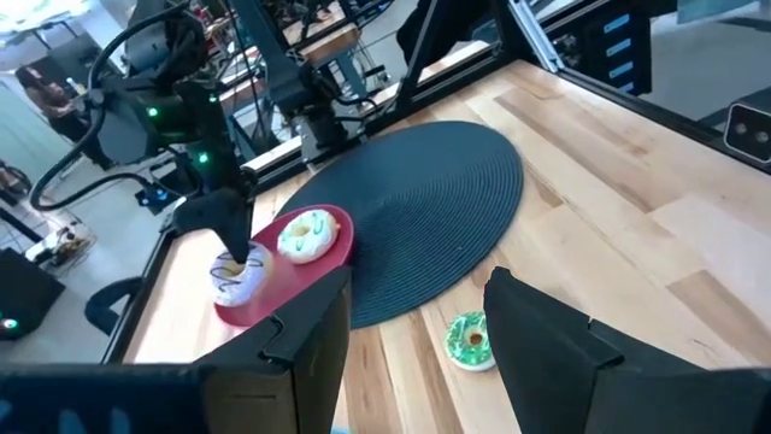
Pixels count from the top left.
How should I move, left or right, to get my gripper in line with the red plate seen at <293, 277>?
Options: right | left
left
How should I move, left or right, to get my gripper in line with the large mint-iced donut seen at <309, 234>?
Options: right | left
left
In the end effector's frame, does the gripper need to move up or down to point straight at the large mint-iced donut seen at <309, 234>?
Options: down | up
down
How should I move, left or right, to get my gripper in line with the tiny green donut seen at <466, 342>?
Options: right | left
right
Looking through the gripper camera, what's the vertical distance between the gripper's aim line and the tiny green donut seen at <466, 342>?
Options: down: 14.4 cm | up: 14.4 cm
down: 14.4 cm
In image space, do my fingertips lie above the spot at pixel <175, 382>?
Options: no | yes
yes
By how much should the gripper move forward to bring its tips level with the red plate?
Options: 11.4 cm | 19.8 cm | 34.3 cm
34.3 cm
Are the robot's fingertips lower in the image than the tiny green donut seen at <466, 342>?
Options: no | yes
no
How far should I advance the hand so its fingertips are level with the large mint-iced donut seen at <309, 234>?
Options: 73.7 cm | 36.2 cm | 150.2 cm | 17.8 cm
36.2 cm
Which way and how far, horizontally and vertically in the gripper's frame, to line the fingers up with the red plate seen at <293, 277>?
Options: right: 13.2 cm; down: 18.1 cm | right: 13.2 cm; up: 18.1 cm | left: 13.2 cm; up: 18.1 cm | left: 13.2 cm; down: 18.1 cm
left: 13.2 cm; down: 18.1 cm
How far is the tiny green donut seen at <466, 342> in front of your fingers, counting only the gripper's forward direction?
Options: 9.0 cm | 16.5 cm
16.5 cm
